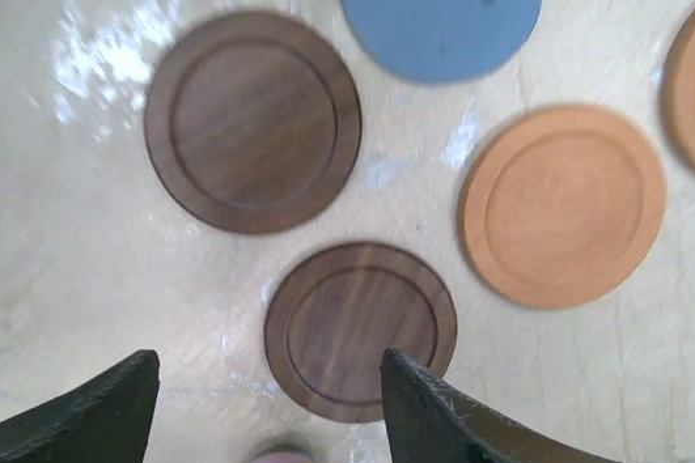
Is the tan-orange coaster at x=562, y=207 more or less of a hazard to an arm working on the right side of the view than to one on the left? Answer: More
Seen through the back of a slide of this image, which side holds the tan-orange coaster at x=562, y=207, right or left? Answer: Left
